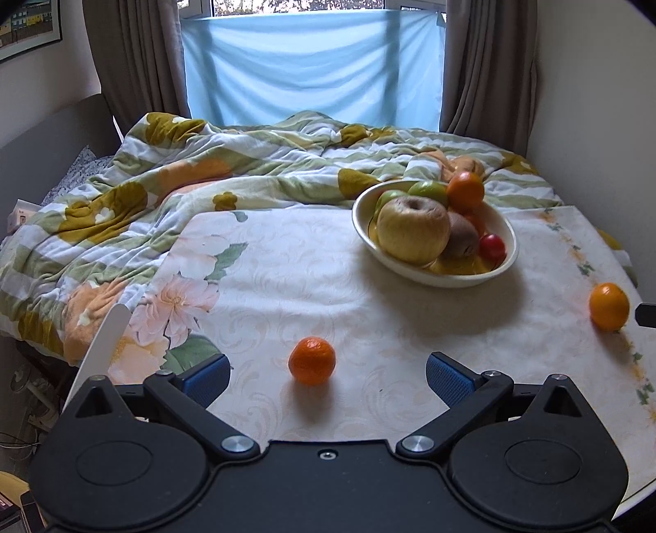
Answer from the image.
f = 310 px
Q1. distance camera the surface at (261,401)
In centimeters, please.
A1. 21.9 cm or so.

Q2. How far into the scene is the surface at (242,407), counting from the camera? In centimeters, please.
A2. Roughly 21.5 cm from the viewpoint.

Q3. If you measured from the camera, how much farther would the surface at (387,151) be than the surface at (394,232)? In centimeters, please.
A3. 69.9 cm.

Q4. What depth would a depth sensor at the camera report for the surface at (295,300)? In centimeters, please.
A4. 29.0 cm from the camera.

